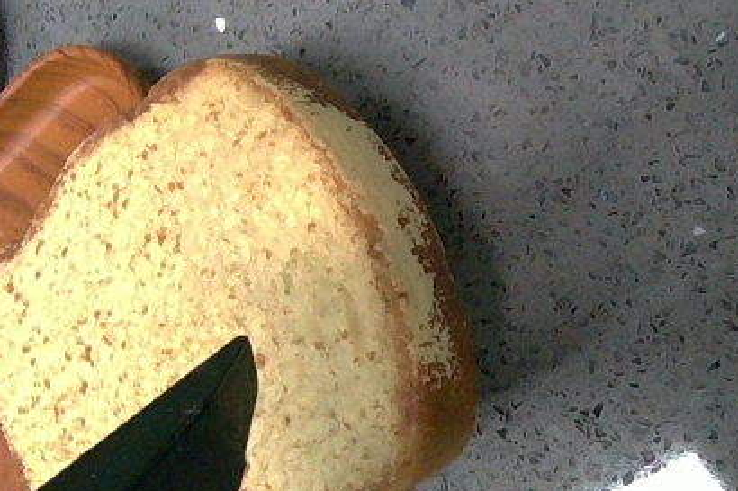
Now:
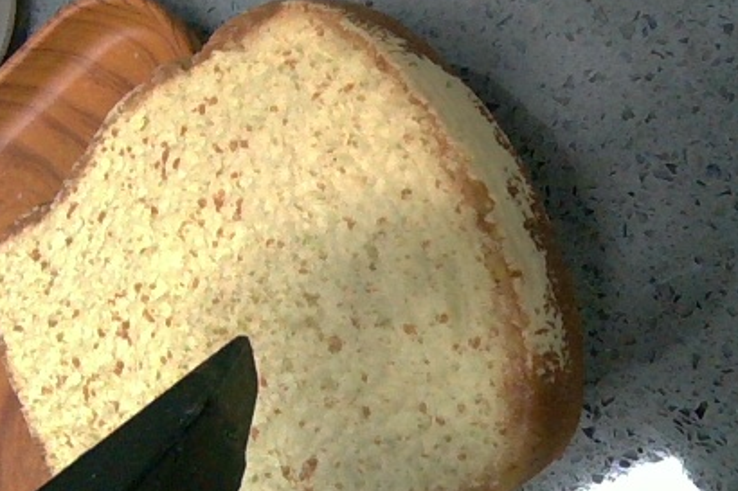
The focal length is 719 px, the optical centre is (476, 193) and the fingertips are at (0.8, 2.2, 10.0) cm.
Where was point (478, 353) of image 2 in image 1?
[373, 365]
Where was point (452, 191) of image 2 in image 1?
[348, 224]
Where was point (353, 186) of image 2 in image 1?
[269, 221]
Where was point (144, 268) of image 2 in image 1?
[102, 297]
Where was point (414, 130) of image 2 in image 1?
[316, 171]
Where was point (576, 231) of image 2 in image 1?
[486, 251]
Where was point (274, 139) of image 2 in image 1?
[204, 181]
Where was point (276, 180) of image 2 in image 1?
[207, 217]
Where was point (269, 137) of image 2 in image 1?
[199, 179]
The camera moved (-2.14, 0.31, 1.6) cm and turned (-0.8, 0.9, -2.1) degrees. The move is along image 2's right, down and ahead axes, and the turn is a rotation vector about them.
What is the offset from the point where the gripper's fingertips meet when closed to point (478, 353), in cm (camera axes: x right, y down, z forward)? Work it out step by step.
Same point in image 1: (373, 365)
Lens distortion: small
With the camera's turn undone = (373, 365) rotated by (0.8, -0.9, 2.1) degrees = (356, 351)
Shift in x = 356 − 478 = -122 px
Pixels from centre = 356 − 476 = -120 px
Depth = (focal length × move right − pixels from centre × move ahead) / shift = (719 × (-2.14) − (-120) × 1.6) / (-122) = (-1538.66 − (-192)) / (-122) = -1346.66 / (-122) = 11.0 cm
Right of the camera = (x − centre x) × depth / focal length = (478 − 476) × 11.0 / 719 = 0.0 cm
Down from the camera = (y − centre y) × depth / focal length = (353 − 193) × 11.0 / 719 = 2.4 cm
Offset = (right, down, depth) − fingertips = (0.0, 2.4, 11.0) − (0.8, 2.2, 10.0) = (-0.8, 0.2, 1.0) cm
If I closed now, would that point be between the fingertips? maybe
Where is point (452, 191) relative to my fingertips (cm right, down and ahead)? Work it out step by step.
Same point in image 1: (348, 224)
Lens distortion: small
With the camera's turn undone = (348, 224) rotated by (0.8, -0.9, 2.1) degrees = (336, 209)
Shift in x = 336 − 452 = -116 px
Pixels from centre = 336 − 476 = -140 px
Depth = (focal length × move right − pixels from centre × move ahead) / shift = (719 × (-2.14) − (-140) × 1.6) / (-116) = (-1538.66 − (-224)) / (-116) = -1314.66 / (-116) = 11.3 cm
Right of the camera = (x − centre x) × depth / focal length = (452 − 476) × 11.3 / 719 = -0.4 cm
Down from the camera = (y − centre y) × depth / focal length = (191 − 193) × 11.3 / 719 = 0.0 cm
Offset = (right, down, depth) − fingertips = (-0.4, 0.0, 11.3) − (0.8, 2.2, 10.0) = (-1.2, -2.2, 1.3) cm
If I closed now, would that point be between the fingertips? no
